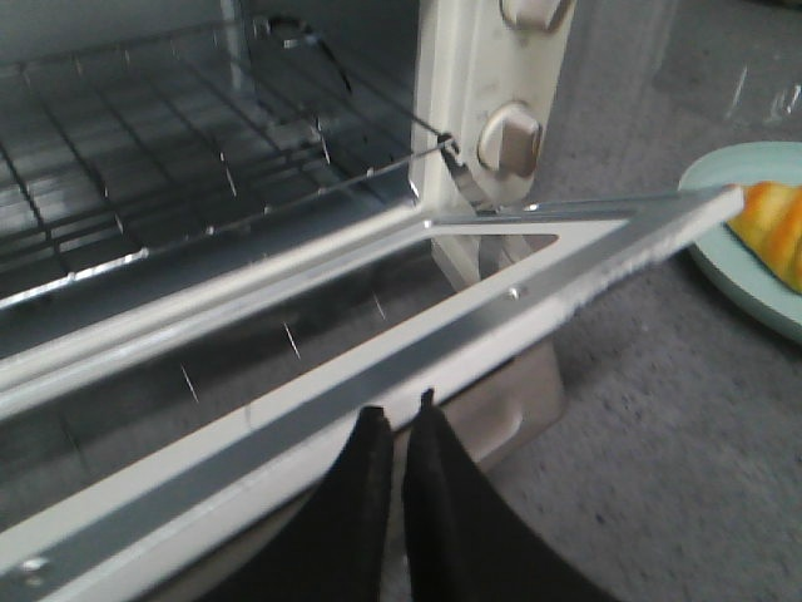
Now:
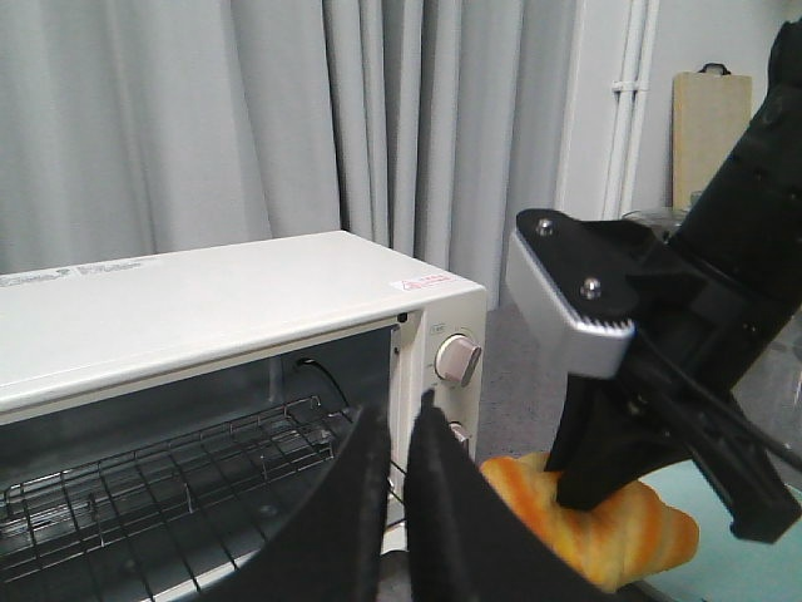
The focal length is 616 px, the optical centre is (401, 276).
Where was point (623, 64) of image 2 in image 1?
out of view
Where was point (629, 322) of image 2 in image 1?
moved
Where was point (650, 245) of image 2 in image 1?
moved
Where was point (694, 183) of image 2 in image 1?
out of view
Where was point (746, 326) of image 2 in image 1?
moved
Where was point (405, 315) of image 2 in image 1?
out of view
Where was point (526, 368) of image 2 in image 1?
[586, 56]
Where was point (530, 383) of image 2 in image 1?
[592, 75]
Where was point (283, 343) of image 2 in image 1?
out of view
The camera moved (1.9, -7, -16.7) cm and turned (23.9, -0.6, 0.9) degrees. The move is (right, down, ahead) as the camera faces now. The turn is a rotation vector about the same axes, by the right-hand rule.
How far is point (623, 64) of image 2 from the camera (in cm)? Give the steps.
Match in image 1: out of view, so can't triangulate
Depth ≈ 103.3 cm
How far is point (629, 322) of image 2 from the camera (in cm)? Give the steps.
Match in image 1: it moved, so can't triangulate
Depth ≈ 22.0 cm
